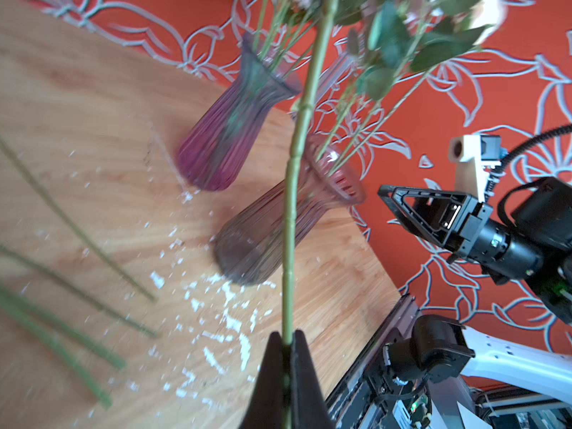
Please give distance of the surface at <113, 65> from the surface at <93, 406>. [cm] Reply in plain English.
The segment joining the surface at <113, 65> and the surface at <93, 406> has a length of 49.3 cm.
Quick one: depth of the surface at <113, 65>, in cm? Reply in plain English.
The estimated depth of the surface at <113, 65> from the camera is 43.0 cm.
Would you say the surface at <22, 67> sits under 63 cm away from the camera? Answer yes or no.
yes
